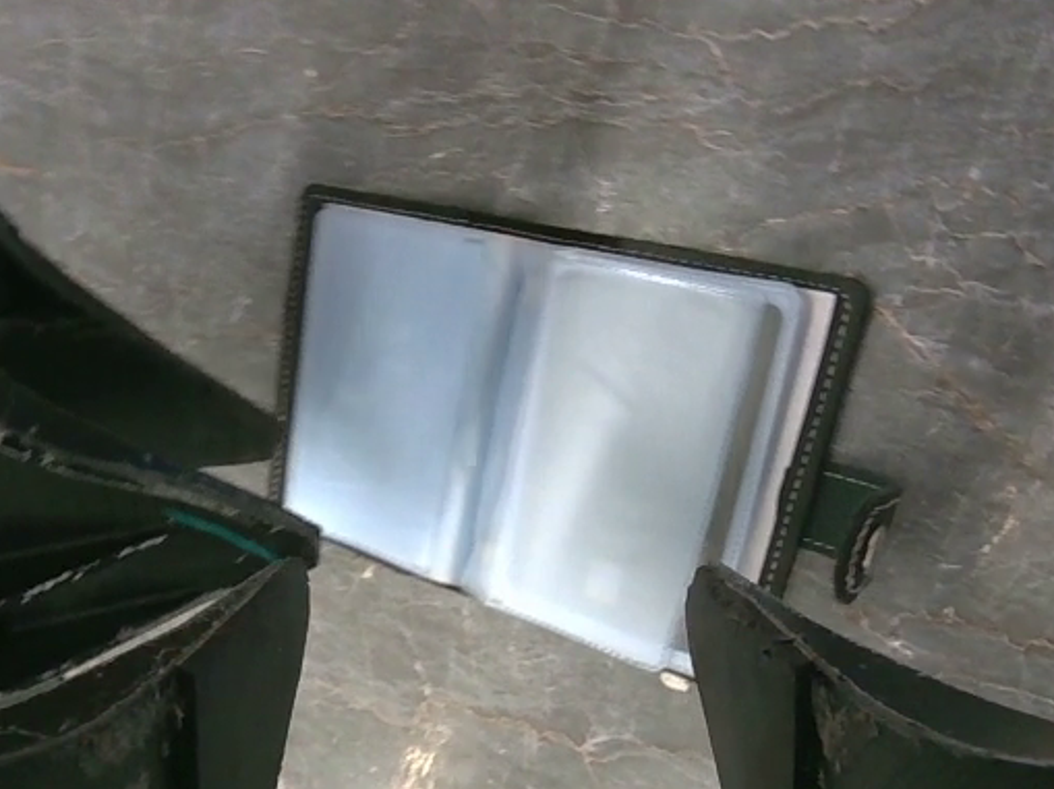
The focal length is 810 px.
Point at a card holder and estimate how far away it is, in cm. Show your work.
Location: (547, 419)
Edge pixels: (543, 623), (610, 238)
Span in pixels = √((610 − 543)² + (623 − 238)²) = 391 px
Physical span ≈ 10.1 cm
Depth = focal length × physical span / span in pixels = 810 × 10.1 / 391 = 20.9 cm
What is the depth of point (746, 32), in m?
0.181
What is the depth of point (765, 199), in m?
0.185
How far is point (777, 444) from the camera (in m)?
0.185
